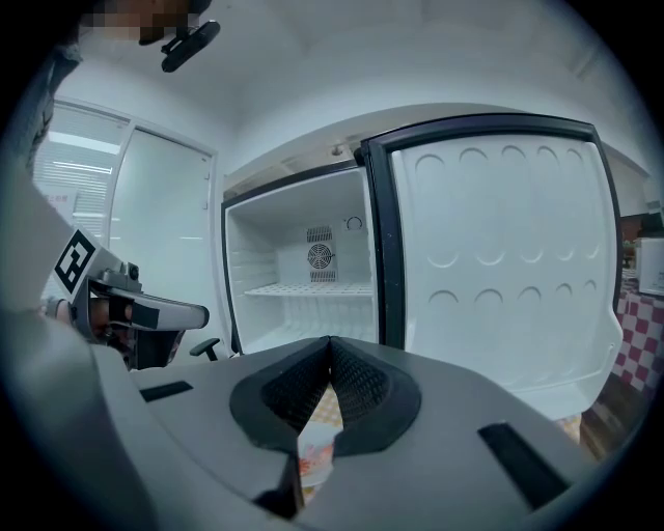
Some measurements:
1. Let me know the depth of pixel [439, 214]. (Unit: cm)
16.6 centimeters
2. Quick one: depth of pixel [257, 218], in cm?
43.2 centimeters
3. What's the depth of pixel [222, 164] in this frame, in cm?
137.6 centimeters
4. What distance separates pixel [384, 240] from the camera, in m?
0.199 meters
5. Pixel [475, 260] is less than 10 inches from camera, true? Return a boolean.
true
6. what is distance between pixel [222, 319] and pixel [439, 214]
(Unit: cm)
180.3 centimeters
